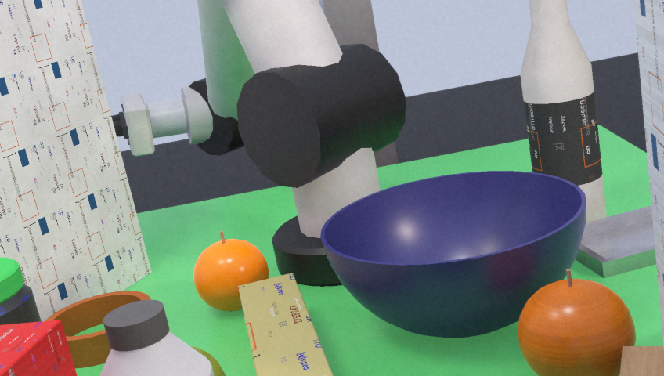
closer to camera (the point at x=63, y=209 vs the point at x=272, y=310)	point at x=272, y=310
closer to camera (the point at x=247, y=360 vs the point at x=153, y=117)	point at x=247, y=360
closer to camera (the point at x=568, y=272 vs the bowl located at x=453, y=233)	point at x=568, y=272
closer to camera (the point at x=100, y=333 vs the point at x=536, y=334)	point at x=536, y=334
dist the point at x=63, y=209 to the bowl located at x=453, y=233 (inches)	13.3
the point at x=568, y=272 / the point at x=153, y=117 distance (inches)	28.7
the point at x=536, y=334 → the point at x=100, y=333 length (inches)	13.6
